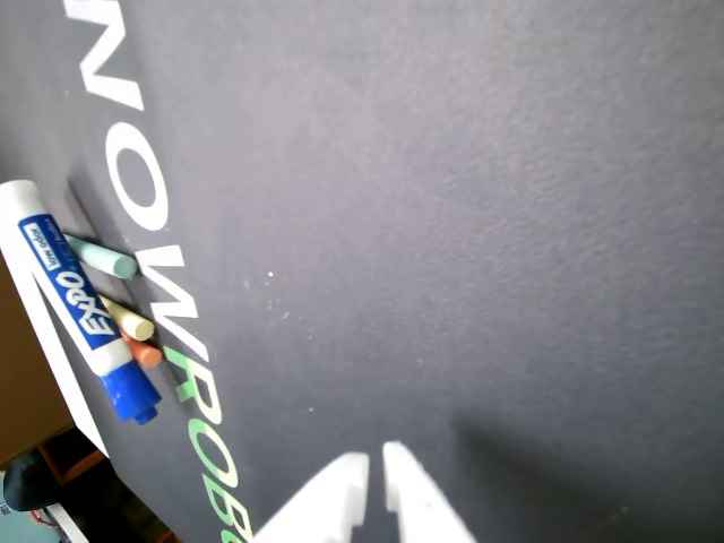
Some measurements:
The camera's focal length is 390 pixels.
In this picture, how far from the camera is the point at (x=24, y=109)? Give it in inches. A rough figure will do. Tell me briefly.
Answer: 7 in from the camera.
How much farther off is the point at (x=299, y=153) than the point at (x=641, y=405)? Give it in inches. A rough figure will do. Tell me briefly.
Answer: My estimate is 1 in.
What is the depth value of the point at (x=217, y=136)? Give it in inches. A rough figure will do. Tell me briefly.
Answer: Depth: 4 in.
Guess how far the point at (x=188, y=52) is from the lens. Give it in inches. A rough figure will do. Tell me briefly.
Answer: Depth: 4 in.
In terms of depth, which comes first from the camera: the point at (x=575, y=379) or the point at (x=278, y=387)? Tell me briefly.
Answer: The point at (x=575, y=379).
